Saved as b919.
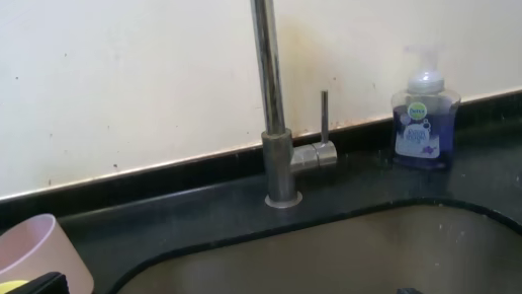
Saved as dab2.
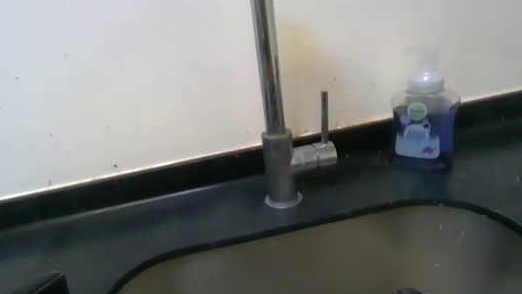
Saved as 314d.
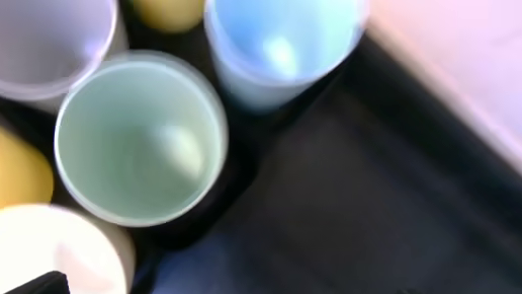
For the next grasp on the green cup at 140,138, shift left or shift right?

left

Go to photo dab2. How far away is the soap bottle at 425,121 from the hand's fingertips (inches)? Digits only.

17.2

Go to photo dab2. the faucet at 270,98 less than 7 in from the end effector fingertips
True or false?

False

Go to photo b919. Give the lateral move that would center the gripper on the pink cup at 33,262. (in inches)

6.6 to the left

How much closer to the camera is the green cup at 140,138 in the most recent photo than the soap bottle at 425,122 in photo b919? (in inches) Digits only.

7.7

